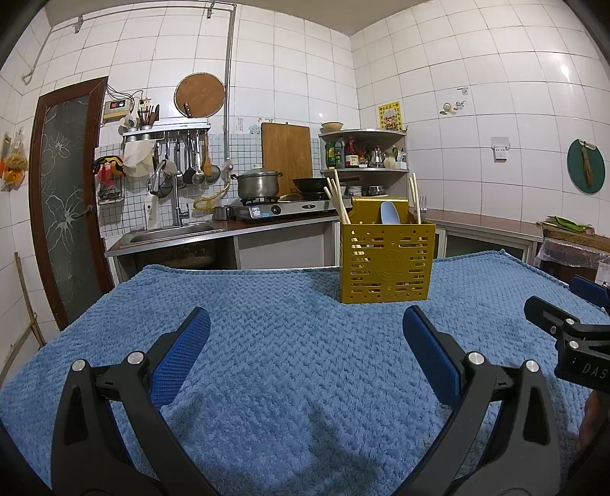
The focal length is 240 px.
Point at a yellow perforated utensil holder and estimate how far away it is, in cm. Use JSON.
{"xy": [386, 260], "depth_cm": 35.1}
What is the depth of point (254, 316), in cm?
33.6
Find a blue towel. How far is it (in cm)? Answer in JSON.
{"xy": [305, 393], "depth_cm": 19.4}
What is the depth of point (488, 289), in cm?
35.7
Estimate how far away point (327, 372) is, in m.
0.222
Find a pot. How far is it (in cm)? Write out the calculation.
Location: (257, 183)
Endpoints: (256, 168), (258, 197)
Apparent size = √((258 − 256)² + (197 − 168)²) = 29 px
Actual size ≈ 16.5 cm
Distance = focal length × actual size ÷ apparent size = 240 × 16.5 ÷ 29 = 136.6 cm
